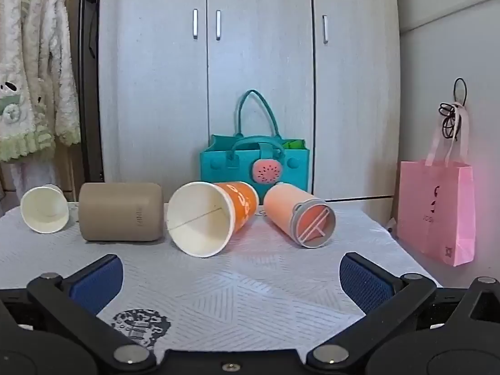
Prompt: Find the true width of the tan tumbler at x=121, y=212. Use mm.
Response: Roughly 74 millimetres.

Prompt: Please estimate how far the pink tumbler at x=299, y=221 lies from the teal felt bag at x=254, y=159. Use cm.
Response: Roughly 50.8 centimetres.

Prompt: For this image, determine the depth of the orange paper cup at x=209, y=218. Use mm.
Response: Roughly 398 millimetres.

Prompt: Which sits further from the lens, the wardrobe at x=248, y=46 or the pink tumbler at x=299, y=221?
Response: The wardrobe.

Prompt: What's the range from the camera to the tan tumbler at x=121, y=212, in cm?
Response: Roughly 39.0 centimetres.

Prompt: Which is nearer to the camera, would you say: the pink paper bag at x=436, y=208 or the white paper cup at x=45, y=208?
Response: The white paper cup.

